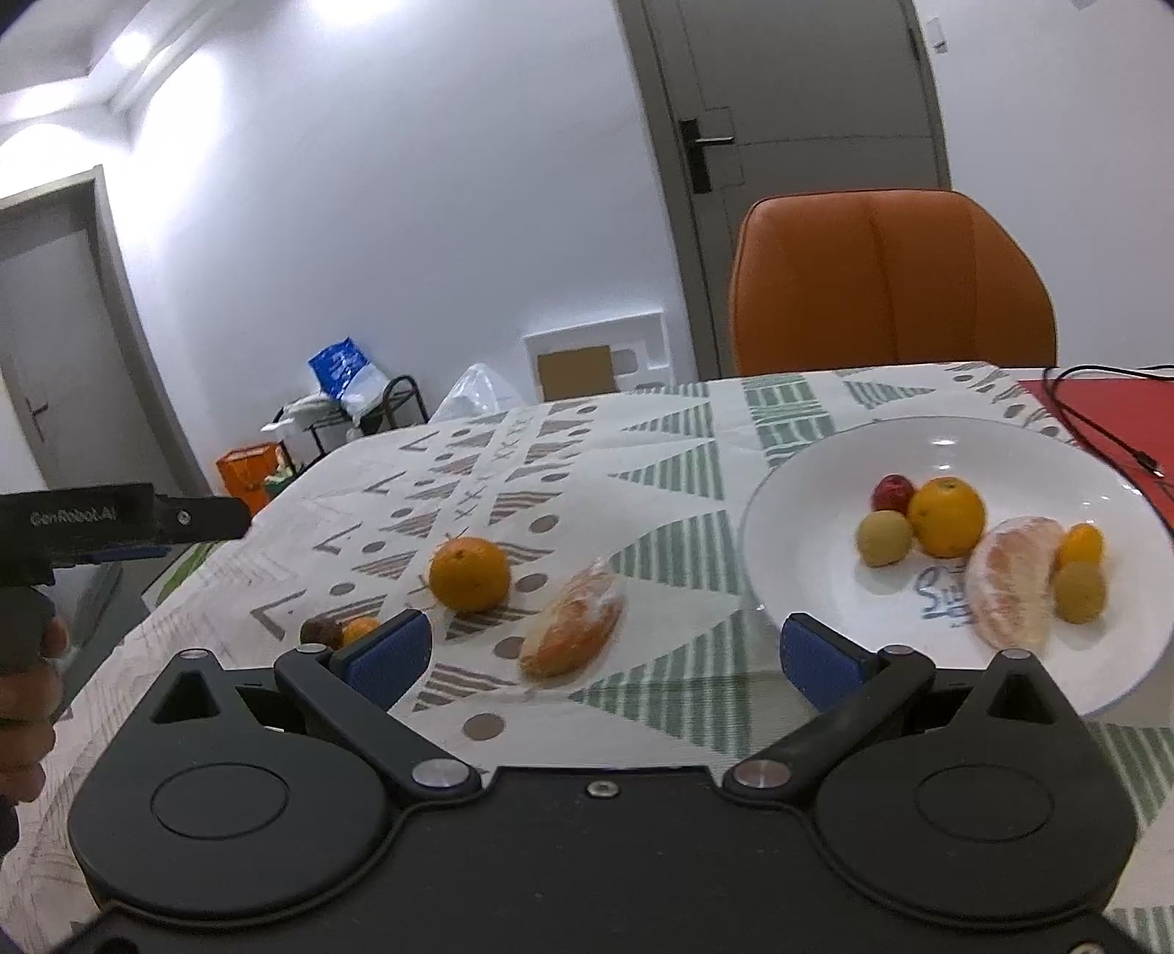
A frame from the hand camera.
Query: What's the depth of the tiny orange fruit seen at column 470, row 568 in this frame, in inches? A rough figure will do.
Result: 10 in
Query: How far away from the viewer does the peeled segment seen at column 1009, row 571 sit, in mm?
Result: 178 mm
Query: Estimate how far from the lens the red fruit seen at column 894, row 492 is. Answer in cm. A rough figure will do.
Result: 24 cm
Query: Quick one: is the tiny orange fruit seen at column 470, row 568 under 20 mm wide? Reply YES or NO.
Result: NO
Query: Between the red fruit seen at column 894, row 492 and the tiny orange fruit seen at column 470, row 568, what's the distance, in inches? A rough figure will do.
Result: 8 in
